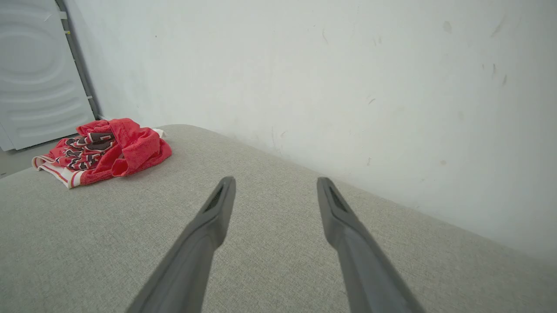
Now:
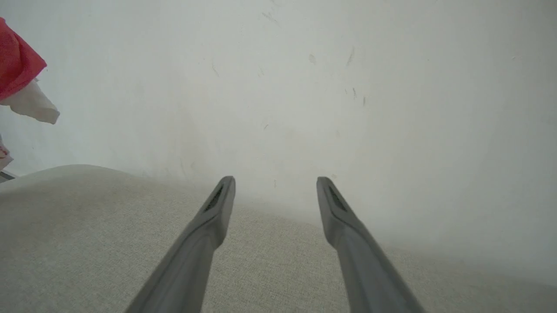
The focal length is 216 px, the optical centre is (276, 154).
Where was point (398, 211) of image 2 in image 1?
[514, 209]
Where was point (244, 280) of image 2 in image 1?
hidden
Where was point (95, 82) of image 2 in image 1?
[196, 46]
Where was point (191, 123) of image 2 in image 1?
[286, 90]
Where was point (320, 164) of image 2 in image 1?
[428, 145]
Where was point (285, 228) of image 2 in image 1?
[388, 207]
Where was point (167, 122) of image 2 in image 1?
[262, 88]
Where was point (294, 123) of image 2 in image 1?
[406, 98]
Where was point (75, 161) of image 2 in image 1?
[172, 118]
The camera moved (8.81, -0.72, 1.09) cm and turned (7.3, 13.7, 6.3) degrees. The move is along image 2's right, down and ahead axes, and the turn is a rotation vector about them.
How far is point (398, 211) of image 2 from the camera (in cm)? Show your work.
In image 1: (514, 209)
Lens distortion: too large to triangulate
Depth by eye ~ 40.2 cm
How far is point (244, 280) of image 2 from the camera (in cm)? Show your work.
In image 1: hidden, so can't triangulate
Depth by eye ~ 23.6 cm
